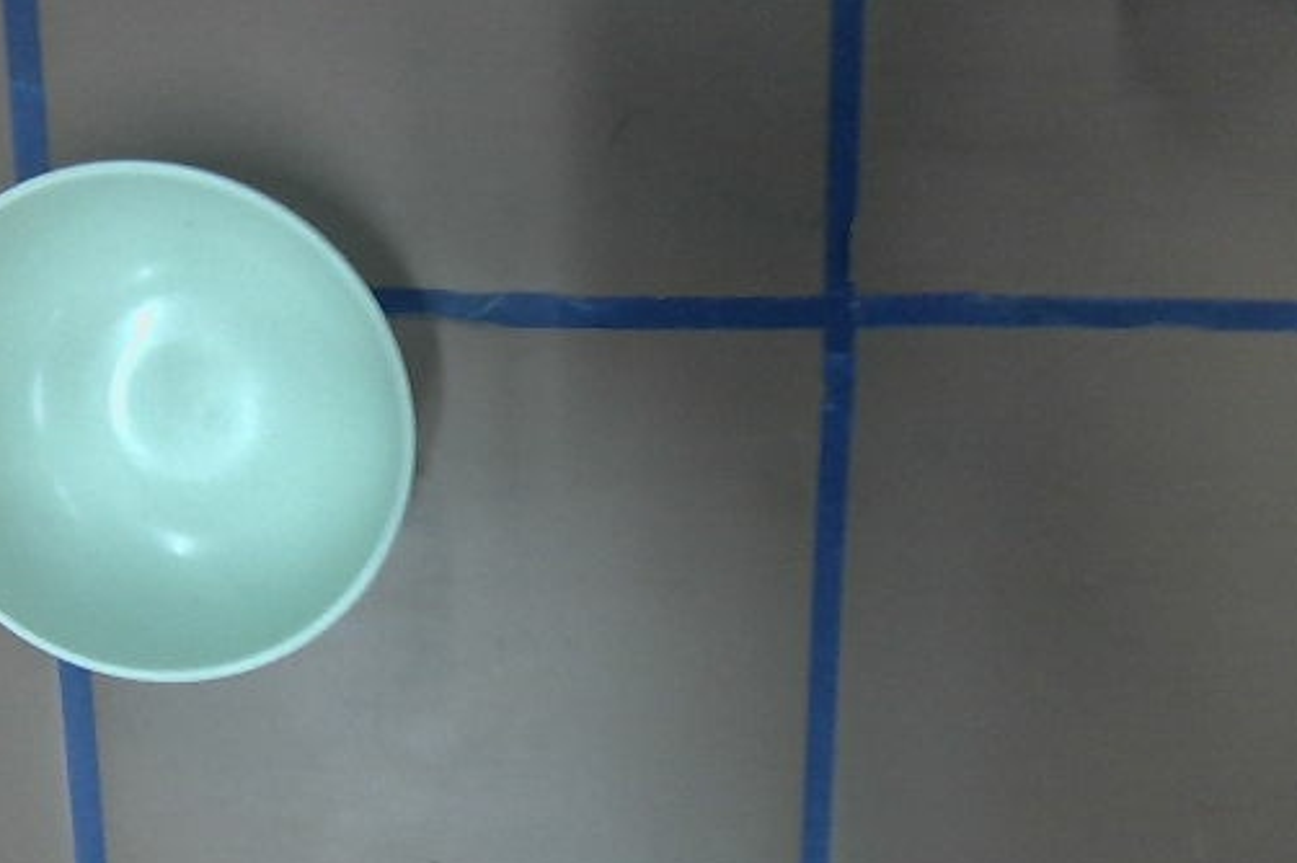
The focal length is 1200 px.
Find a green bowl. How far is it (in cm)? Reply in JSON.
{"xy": [153, 425], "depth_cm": 36.0}
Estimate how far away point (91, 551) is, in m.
0.353
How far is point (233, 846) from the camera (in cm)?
39.8
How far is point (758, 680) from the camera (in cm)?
39.8
